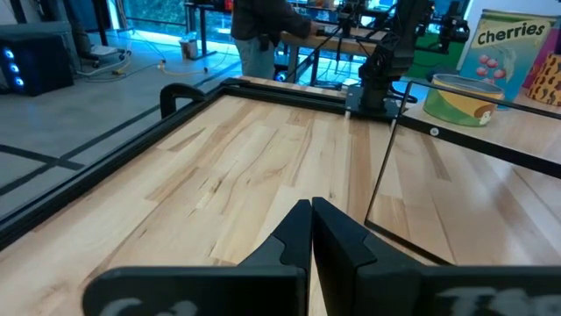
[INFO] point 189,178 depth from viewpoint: 39.6 centimeters.
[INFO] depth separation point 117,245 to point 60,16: 255.4 centimeters.
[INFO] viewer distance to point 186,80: 323.4 centimeters.
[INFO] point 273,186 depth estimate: 39.9 centimeters.
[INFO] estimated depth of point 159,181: 38.3 centimeters.
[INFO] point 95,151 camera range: 183.4 centimeters.
